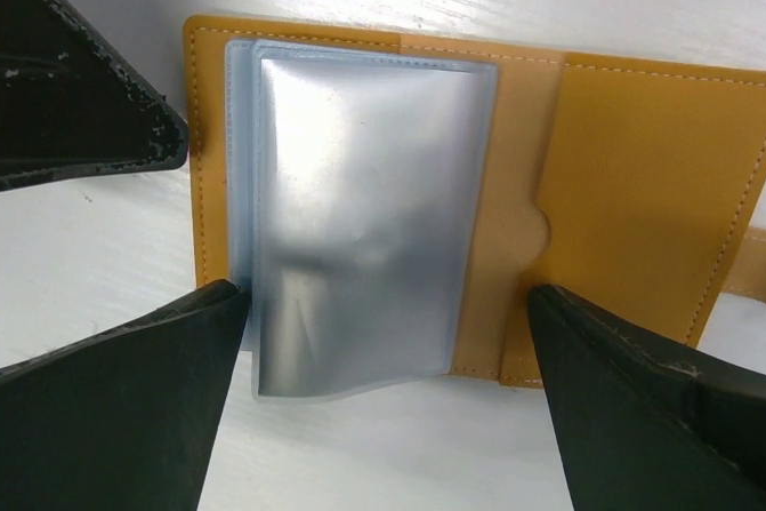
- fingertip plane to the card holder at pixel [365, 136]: 2.0 cm
